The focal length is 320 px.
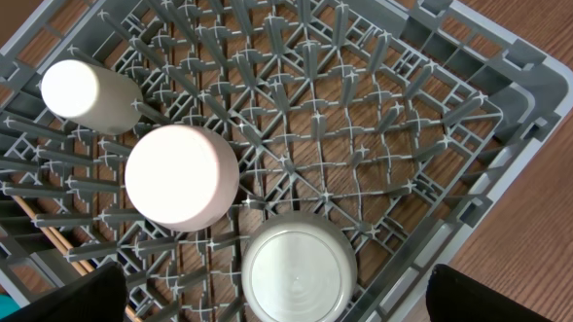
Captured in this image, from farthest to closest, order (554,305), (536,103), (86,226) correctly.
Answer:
(86,226) → (554,305) → (536,103)

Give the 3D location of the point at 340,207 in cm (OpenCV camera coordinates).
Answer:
(6.3, 5.4, 36.8)

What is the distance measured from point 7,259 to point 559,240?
1.931ft

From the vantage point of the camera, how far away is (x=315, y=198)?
1.210 feet

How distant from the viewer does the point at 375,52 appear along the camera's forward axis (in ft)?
1.11

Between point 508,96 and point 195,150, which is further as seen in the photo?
point 508,96

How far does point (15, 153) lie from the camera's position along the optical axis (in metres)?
0.41

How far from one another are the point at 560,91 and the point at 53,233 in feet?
1.85

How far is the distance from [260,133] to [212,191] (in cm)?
11.1

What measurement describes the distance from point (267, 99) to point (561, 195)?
1.149 feet

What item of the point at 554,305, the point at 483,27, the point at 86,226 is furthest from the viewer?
the point at 86,226

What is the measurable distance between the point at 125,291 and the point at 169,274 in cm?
29.8

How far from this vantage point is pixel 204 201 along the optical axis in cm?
30.0

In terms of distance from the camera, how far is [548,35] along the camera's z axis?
1.266ft

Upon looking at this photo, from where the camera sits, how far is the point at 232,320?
357 millimetres

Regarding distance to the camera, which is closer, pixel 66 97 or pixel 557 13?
pixel 66 97

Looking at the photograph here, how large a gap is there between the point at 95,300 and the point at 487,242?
0.39 m

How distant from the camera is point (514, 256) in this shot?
1.149 feet

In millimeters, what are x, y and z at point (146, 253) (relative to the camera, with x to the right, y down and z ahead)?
(-155, 103, 342)

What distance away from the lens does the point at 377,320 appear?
284 millimetres

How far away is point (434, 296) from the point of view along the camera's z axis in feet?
0.30

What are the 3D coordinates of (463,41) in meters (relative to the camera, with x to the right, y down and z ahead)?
(0.177, -0.120, 0.321)
